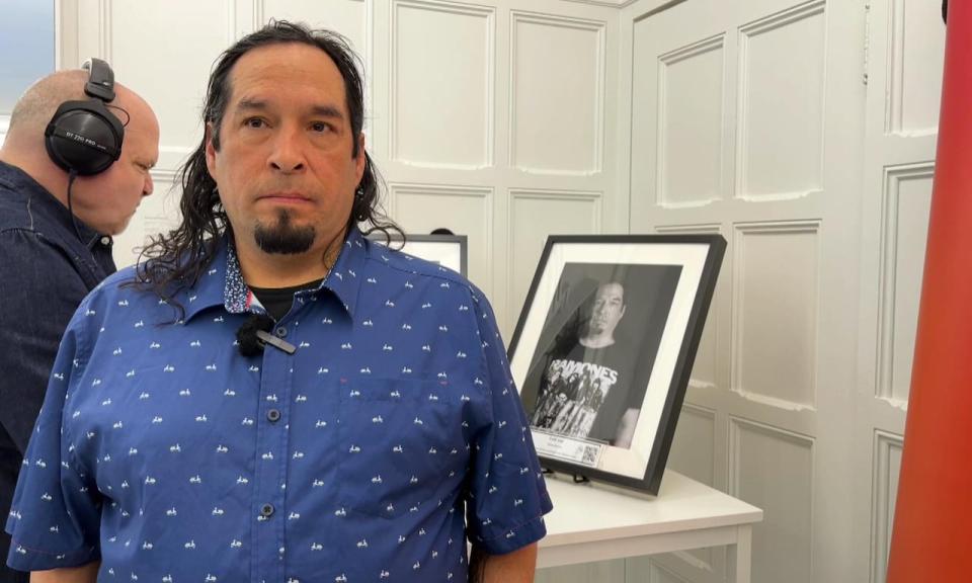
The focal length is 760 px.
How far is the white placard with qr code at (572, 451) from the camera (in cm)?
170.6
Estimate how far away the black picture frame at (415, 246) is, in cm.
204.9
